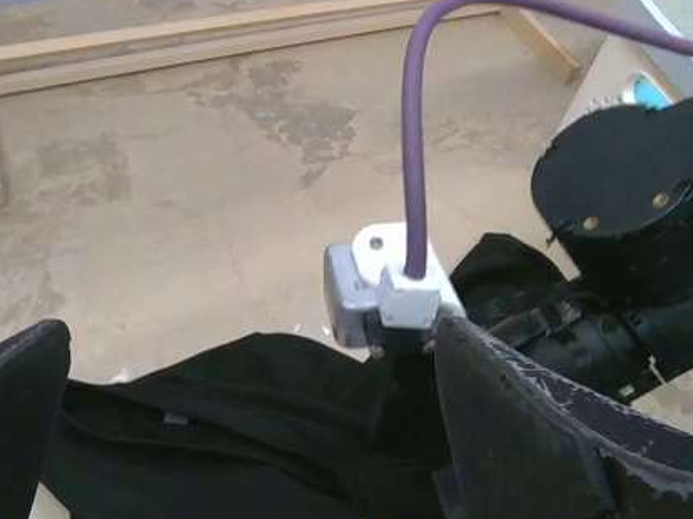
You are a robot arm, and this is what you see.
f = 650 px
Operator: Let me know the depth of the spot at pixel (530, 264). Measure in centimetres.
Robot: The spot at pixel (530, 264) sits about 54.6 cm away.
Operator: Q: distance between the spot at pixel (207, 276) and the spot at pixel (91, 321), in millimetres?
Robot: 93 mm or so.
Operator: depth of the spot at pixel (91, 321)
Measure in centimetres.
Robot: About 46.0 cm.
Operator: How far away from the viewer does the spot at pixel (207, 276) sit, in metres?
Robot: Looks like 0.500 m.
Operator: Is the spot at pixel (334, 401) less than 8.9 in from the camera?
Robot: Nope.
